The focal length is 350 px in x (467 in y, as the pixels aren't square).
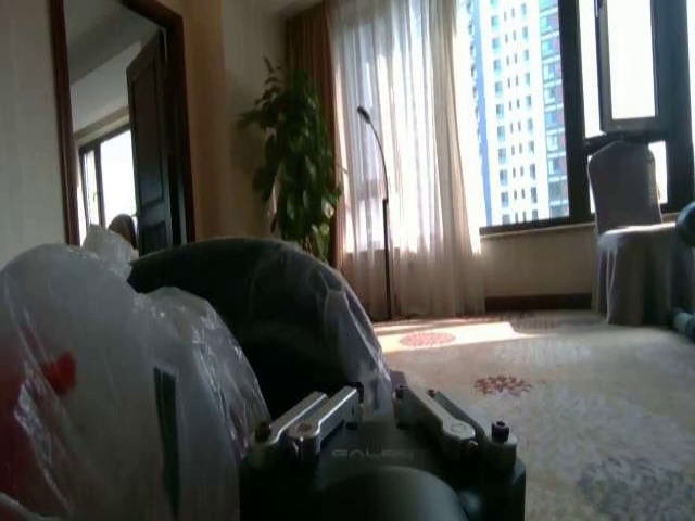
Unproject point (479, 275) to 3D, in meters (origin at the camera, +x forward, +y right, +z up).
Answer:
(2.881, 1.049, -0.051)

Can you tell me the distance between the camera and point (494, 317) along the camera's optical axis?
2.648 meters

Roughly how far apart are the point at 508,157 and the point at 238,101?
229.2 cm

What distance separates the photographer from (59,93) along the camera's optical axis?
6.971ft

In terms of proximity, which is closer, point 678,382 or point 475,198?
point 678,382

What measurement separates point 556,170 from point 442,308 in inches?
48.05

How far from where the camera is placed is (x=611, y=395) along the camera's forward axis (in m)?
1.196

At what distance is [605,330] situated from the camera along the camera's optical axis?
77.49 inches

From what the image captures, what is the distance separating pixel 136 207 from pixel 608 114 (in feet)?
12.388

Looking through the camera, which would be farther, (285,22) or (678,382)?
(285,22)

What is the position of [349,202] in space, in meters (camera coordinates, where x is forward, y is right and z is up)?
(3.456, -0.019, 0.472)

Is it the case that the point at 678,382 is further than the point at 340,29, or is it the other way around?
the point at 340,29

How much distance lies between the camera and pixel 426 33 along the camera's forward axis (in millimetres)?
3047

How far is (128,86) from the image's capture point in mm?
3298

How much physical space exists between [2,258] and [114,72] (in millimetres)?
1868

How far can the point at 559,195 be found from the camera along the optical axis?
9.185ft

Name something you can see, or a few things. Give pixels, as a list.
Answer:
- bin (260, 316)

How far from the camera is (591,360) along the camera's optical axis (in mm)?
1536
